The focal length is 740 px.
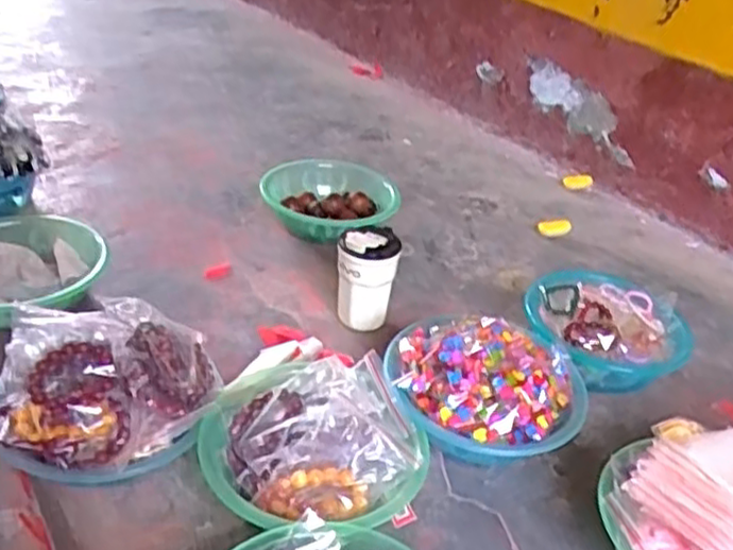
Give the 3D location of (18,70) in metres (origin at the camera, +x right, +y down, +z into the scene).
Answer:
(-0.988, -0.581, 2.104)

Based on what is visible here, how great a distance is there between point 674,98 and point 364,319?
75.1 cm

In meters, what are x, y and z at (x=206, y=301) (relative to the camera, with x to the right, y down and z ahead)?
(-0.248, 0.040, 1.149)

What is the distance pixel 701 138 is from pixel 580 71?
301 millimetres

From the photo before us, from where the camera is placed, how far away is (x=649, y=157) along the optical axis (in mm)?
1455

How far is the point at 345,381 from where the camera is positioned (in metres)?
0.846

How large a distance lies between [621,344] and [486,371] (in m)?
0.222

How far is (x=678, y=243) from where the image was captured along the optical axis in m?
1.428

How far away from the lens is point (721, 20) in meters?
1.274

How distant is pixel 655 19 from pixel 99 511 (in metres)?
1.223

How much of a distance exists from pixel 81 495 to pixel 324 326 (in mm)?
393

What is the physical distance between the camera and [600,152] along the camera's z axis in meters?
1.533

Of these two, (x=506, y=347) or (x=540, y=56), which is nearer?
(x=506, y=347)

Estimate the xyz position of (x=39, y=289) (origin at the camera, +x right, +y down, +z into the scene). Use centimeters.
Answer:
(-46.0, 2.0, 104.3)

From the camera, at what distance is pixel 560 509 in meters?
0.830

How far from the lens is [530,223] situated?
1445 mm

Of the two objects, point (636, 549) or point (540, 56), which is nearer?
point (636, 549)

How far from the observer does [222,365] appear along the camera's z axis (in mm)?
996

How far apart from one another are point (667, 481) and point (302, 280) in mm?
615

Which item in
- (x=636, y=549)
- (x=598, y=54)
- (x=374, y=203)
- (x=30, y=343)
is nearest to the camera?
(x=636, y=549)

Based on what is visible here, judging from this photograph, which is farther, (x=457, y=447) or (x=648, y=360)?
(x=648, y=360)

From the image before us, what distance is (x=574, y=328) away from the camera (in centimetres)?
98.5

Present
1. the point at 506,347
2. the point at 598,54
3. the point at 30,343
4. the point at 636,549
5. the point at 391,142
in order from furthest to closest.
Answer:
the point at 391,142, the point at 598,54, the point at 506,347, the point at 30,343, the point at 636,549
